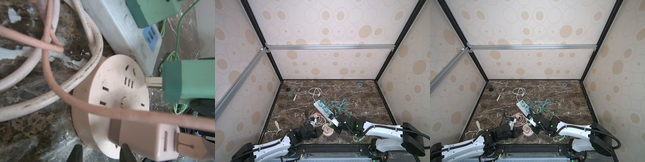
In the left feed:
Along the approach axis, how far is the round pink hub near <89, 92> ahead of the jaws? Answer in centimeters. 3
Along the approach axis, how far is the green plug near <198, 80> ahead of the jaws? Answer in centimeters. 2
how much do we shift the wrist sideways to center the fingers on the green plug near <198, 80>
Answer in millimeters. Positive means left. -73
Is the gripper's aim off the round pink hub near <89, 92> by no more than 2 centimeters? No.
